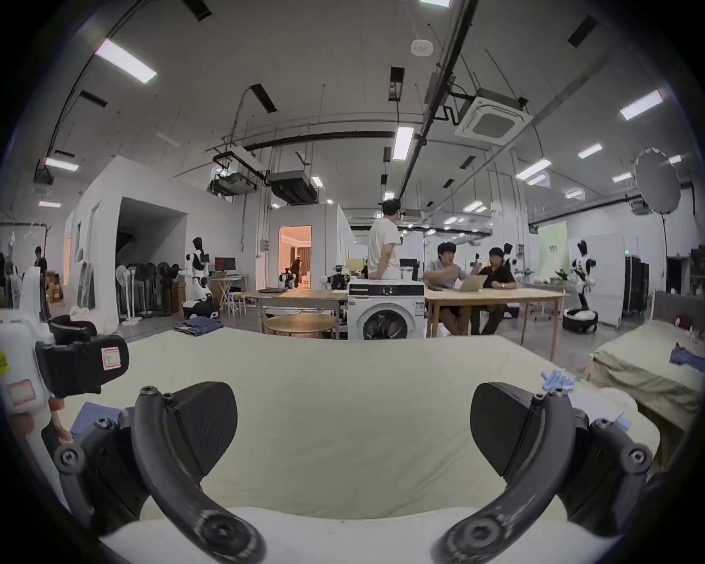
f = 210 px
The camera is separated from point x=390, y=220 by 2.16 meters.
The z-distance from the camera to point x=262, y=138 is 5.11 meters.
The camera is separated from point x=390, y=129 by 4.82 meters.
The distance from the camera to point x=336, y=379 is 0.66 meters.
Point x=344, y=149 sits 6.52 meters from the camera.
